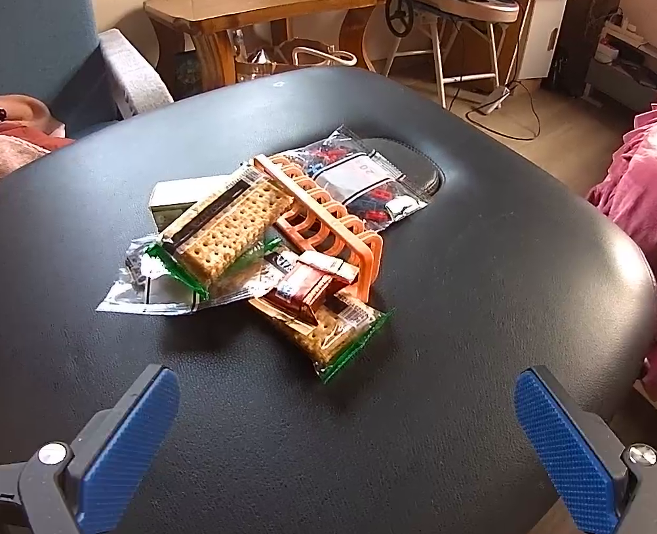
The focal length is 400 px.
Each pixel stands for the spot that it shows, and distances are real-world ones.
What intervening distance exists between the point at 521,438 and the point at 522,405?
0.13 metres

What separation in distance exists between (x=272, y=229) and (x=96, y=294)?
0.15 meters

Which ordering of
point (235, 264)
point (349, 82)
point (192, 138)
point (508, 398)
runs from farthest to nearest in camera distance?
point (349, 82) → point (192, 138) → point (235, 264) → point (508, 398)

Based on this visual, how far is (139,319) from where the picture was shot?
260mm

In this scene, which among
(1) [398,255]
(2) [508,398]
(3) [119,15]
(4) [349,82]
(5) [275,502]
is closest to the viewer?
(5) [275,502]

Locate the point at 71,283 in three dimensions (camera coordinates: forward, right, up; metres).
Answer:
(0.278, -0.207, -0.016)

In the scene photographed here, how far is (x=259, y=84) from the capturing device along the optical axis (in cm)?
50.8

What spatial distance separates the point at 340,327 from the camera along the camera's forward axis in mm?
233

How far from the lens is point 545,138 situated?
144.5 centimetres

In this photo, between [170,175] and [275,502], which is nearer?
[275,502]

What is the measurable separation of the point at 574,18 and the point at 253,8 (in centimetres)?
185.1

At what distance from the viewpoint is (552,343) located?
24.7 cm

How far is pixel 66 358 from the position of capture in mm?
234

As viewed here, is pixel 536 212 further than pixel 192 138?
No

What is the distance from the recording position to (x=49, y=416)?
0.20 m

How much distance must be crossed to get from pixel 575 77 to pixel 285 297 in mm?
2333

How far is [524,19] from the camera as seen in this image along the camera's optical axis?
139.3 cm

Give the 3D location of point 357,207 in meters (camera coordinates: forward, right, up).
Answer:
(0.311, 0.023, 0.046)

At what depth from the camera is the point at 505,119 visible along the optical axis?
5.006ft

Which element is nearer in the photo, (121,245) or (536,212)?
(121,245)

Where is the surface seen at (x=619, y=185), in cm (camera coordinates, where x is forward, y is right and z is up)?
(46.8, 42.4, 11.5)

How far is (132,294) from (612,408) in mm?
336

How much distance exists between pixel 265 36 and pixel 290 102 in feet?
3.45
